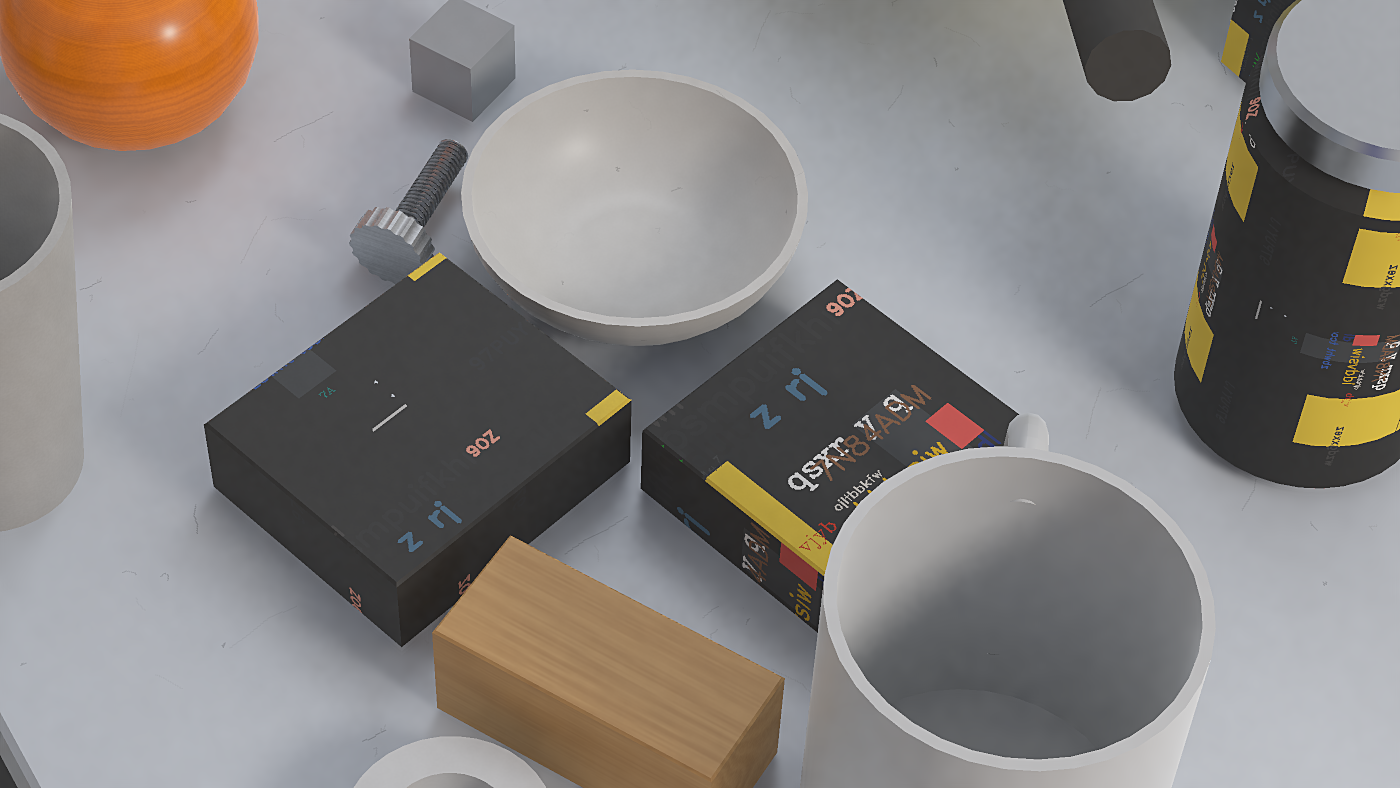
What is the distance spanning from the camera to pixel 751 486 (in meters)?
0.785

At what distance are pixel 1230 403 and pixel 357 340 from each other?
0.791 ft

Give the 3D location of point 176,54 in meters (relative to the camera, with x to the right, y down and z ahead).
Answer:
(-0.151, -0.098, 0.845)

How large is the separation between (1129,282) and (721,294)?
12.3cm

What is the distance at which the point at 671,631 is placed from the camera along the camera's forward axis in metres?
0.745

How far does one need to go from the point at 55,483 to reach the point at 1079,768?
30.7 cm

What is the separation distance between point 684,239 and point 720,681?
0.180m

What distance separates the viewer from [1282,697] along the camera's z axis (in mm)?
782

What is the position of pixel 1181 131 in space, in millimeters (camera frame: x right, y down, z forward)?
(150, -82, 912)

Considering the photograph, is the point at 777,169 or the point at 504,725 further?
the point at 777,169

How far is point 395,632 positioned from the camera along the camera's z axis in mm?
779

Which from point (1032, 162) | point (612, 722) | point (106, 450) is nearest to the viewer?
point (612, 722)

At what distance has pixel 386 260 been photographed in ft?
2.805

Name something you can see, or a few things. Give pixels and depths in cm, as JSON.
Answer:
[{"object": "block", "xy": [601, 681], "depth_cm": 73.5}, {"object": "bowl", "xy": [634, 205], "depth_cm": 87.9}]

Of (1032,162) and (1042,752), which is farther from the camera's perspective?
(1032,162)

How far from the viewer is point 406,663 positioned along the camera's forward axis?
78.0 cm

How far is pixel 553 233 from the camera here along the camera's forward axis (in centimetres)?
87.1

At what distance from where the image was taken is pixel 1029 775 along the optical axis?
0.644 m
